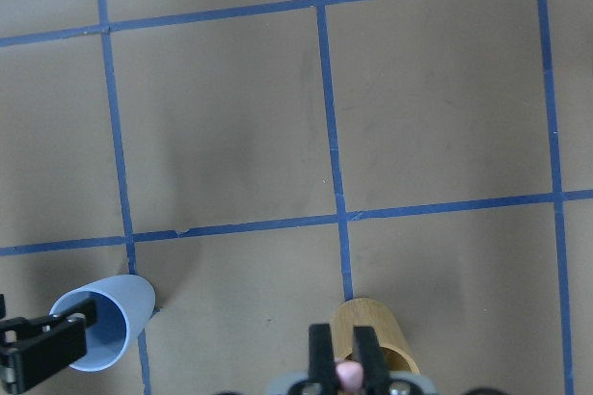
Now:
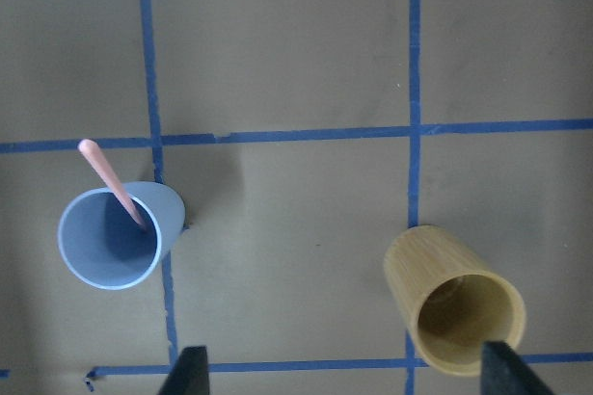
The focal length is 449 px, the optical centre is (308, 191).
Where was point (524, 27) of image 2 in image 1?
[423, 128]
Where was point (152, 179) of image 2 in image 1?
[127, 271]
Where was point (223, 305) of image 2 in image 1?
[191, 377]
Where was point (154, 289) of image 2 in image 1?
[132, 366]
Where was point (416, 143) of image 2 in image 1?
[343, 227]
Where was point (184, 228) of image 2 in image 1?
[155, 312]
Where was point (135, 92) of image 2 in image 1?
[111, 200]
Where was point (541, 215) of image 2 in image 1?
[459, 283]
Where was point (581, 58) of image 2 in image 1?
[475, 149]
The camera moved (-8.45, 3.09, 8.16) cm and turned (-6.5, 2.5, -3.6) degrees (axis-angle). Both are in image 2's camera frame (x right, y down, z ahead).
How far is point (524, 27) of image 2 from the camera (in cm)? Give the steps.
In image 1: (423, 128)
Lens distortion: small
With the camera's turn undone = (423, 128) rotated by (6.5, -2.5, 3.6) degrees = (410, 83)
Disparity in x = 410 - 524 = -114 px
Pixels from centre = 410 - 308 = 102 px
Depth = (focal length * move right - pixels from centre * move ahead) / disparity = (449 * (-8.45) - 102 * 8.16) / (-114) = (-3794.05 - 832.32) / (-114) = -4626.37 / (-114) = 40.6 cm
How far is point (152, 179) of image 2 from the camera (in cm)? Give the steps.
In image 1: (127, 271)
Lens distortion: small
With the camera's turn undone = (127, 271) rotated by (6.5, -2.5, 3.6) degrees = (103, 208)
Disparity in x = 103 - 152 = -49 px
Pixels from centre = 103 - 308 = -205 px
Depth = (focal length * move right - pixels from centre * move ahead) / disparity = (449 * (-8.45) - (-205) * 8.16) / (-49) = (-3794.05 - (-1672.8)) / (-49) = -2121.25 / (-49) = 43.3 cm
